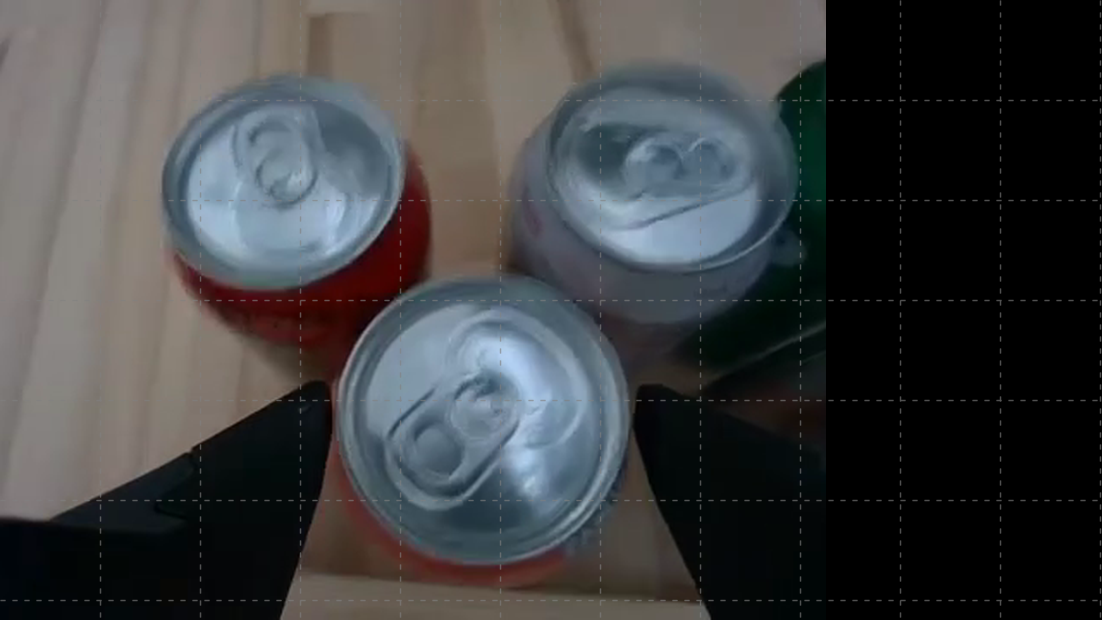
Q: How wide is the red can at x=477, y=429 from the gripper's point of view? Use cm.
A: 5.6 cm, roughly.
